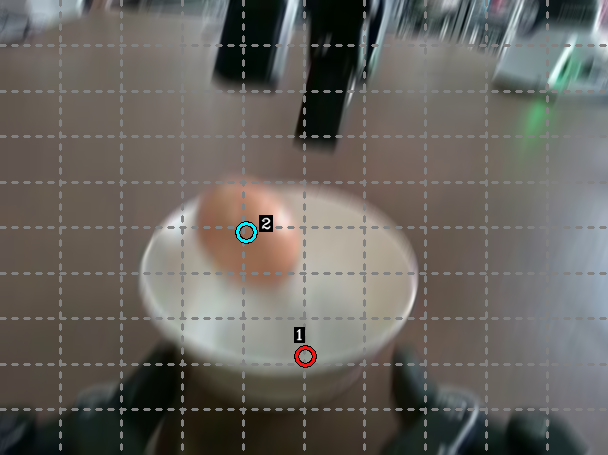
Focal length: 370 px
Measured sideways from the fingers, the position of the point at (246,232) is 0.019 metres to the left.
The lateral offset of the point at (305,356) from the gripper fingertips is 0.008 metres to the right.
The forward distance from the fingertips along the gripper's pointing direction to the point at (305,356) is 0.012 metres.
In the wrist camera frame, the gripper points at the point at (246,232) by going up.
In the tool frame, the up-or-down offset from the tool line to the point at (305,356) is 0.008 metres down.
